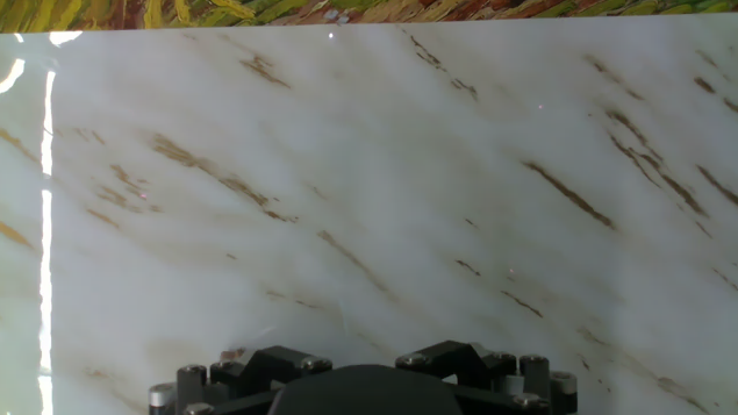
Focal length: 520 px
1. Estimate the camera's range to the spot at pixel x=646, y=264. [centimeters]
42.7 cm
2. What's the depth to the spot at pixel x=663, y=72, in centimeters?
42.7 cm
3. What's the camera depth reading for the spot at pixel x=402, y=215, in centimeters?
42.5 cm
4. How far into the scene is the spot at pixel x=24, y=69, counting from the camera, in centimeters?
42.0 cm
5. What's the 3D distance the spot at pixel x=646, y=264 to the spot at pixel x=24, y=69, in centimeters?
52.3 cm
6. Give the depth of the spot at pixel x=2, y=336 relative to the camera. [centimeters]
42.1 cm
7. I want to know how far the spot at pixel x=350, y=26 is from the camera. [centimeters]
42.3 cm
